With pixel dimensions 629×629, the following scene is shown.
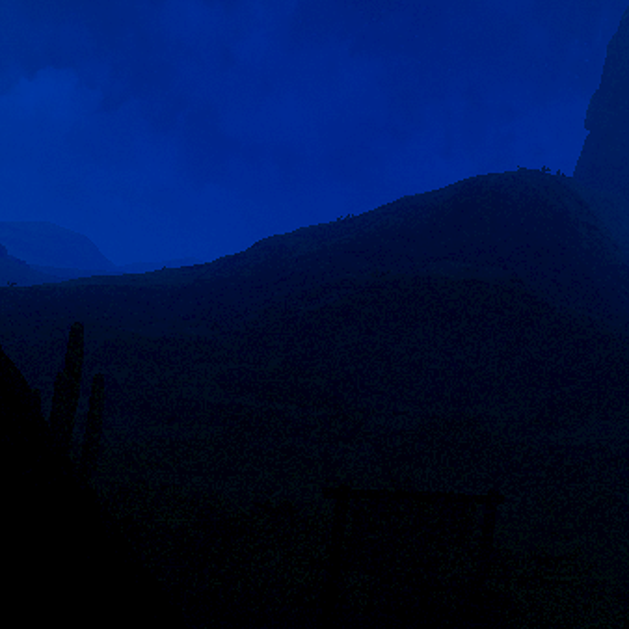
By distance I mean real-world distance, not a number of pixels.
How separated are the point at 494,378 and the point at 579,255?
2000cm

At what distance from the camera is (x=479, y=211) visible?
50383mm

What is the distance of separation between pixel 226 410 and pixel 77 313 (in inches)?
767

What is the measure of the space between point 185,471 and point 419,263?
99.8ft

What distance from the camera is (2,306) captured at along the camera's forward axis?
42.8 m

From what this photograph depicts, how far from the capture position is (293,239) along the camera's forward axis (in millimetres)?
59084

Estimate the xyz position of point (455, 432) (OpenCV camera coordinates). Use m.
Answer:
(6.14, 5.17, 25.80)

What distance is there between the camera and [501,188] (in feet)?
172

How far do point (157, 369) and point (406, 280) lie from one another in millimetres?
15998

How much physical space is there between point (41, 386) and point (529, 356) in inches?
1020

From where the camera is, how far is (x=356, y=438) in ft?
81.6

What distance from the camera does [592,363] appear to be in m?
30.2

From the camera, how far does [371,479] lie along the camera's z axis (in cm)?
2081

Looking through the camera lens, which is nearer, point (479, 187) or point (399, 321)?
point (399, 321)

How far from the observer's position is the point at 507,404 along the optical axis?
2887cm

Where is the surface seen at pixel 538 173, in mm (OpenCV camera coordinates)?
(20560, -12682, 57841)

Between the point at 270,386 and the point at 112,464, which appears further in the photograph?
the point at 270,386

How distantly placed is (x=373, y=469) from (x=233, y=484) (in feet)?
22.7

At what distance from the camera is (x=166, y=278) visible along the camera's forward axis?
53.7 metres

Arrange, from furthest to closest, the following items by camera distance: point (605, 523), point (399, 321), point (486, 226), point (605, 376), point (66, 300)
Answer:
point (486, 226) → point (66, 300) → point (399, 321) → point (605, 376) → point (605, 523)

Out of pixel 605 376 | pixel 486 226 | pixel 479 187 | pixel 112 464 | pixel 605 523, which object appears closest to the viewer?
pixel 112 464

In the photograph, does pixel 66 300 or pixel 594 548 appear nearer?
pixel 594 548

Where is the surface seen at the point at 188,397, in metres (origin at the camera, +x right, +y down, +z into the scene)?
(-6.05, 3.96, 28.20)
